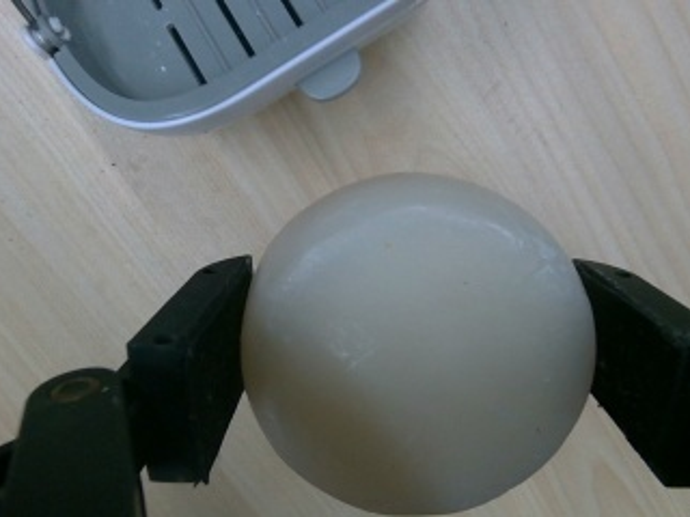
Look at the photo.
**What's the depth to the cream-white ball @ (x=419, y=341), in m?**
From the lens, the cream-white ball @ (x=419, y=341) is about 0.075 m away.

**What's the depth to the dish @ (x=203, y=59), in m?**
From the lens, the dish @ (x=203, y=59) is about 0.149 m away.

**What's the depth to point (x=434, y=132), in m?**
From the lens, point (x=434, y=132) is about 0.185 m away.

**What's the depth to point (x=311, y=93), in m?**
From the lens, point (x=311, y=93) is about 0.145 m away.

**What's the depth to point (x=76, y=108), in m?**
From the lens, point (x=76, y=108) is about 0.181 m away.

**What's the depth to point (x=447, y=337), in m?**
From the lens, point (x=447, y=337) is about 0.075 m away.

